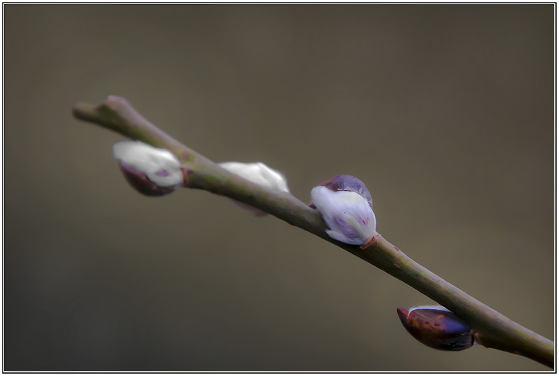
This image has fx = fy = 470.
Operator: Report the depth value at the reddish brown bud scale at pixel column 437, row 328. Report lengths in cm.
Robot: 5.7 centimetres.
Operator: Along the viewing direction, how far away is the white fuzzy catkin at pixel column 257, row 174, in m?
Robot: 0.061 metres.
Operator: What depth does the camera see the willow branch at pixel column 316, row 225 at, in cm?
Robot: 5.7 centimetres.
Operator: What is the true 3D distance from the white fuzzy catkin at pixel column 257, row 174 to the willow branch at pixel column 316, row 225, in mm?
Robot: 10 millimetres.
